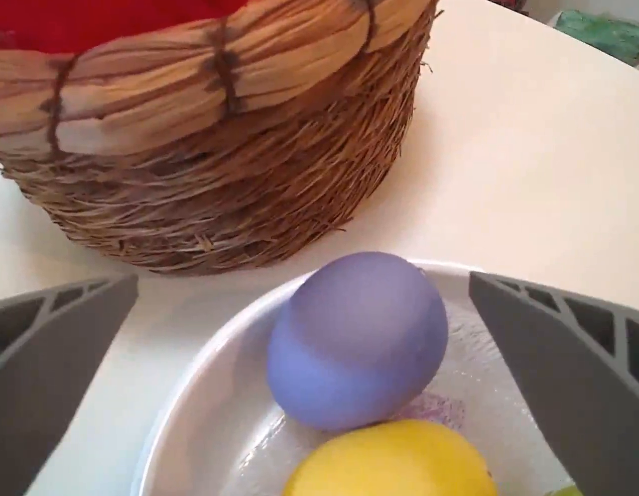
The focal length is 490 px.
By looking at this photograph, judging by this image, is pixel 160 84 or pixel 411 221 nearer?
pixel 160 84

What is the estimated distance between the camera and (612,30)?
1.053m

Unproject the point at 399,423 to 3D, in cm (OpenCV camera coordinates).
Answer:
(2.0, 4.5, 13.1)

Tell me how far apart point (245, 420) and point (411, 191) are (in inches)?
5.21

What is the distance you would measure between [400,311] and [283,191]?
6.8 centimetres

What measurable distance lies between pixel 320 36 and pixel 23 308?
0.089 metres

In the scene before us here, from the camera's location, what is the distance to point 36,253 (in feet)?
0.742

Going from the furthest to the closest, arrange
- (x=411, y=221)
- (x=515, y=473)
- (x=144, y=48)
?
(x=411, y=221) > (x=515, y=473) > (x=144, y=48)

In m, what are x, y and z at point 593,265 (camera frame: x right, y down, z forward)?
(0.118, 0.010, 0.209)

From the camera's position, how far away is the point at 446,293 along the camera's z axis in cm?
15.3

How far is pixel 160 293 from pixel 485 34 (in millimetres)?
270

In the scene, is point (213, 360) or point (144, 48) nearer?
point (144, 48)

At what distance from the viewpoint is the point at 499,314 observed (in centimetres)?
10.2

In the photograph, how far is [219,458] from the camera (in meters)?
0.150

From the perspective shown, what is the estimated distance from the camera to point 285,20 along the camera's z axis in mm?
112

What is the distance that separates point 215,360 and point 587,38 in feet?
4.093

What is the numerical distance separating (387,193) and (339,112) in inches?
3.42

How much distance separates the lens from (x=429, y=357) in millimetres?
121

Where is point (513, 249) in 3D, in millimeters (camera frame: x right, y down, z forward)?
(85, 2, 216)

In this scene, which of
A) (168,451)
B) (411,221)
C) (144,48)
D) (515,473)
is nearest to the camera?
(144,48)

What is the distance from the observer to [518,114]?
0.879ft

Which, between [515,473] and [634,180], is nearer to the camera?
[515,473]

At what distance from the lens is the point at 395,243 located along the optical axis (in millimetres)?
222
